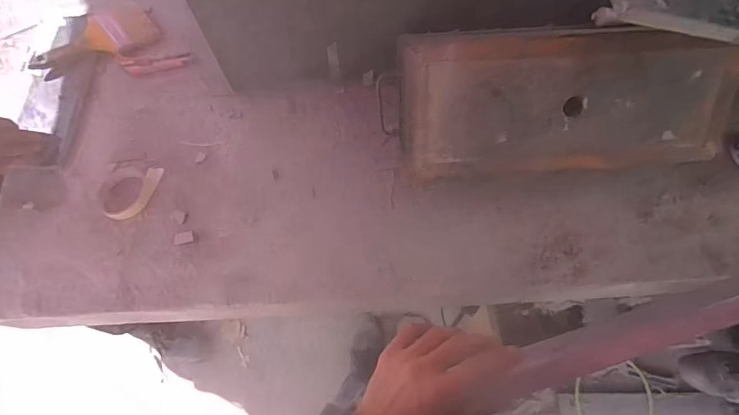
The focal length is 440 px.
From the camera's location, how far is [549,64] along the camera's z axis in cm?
62.8

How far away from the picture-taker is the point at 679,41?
0.608 meters

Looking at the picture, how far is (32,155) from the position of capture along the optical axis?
2.511 ft

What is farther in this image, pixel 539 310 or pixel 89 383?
pixel 89 383

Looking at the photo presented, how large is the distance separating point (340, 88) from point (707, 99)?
1.991 ft

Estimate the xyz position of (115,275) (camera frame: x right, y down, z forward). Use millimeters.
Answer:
(-421, 113, 732)

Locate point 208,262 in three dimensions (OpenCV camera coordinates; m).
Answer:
(-0.271, 0.092, 0.741)

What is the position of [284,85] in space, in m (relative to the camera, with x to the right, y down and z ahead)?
(-0.152, -0.220, 0.786)

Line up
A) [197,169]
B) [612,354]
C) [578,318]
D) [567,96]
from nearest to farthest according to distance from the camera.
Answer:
[612,354], [567,96], [197,169], [578,318]

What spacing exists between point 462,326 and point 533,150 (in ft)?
1.792

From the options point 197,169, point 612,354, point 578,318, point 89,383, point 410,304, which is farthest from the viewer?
point 89,383

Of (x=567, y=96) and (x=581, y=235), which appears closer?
(x=567, y=96)

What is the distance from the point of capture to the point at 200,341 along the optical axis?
136.5 cm

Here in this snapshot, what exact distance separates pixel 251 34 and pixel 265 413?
45.09 inches

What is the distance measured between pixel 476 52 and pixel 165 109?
1.939ft

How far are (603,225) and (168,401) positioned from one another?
4.360 feet

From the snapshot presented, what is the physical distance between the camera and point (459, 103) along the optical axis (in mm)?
641

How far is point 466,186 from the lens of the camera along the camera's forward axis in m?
0.767

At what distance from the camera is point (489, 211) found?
75.7cm

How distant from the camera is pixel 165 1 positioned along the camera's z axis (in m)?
0.922

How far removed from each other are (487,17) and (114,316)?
77.1cm

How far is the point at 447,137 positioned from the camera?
66.4 cm

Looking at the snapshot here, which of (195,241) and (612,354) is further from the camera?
(195,241)
